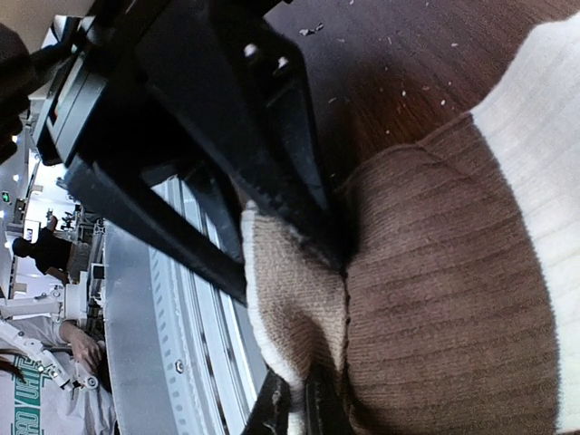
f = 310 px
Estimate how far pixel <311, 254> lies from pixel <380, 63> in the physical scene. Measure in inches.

2.8 inches

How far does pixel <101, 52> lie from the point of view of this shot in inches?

2.4 inches

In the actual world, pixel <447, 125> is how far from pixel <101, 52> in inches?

3.8 inches

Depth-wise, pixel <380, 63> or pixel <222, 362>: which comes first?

pixel <380, 63>

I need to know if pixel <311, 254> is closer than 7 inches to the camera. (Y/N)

Y

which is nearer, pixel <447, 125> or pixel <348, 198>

pixel <447, 125>

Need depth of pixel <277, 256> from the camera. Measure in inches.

3.5 inches

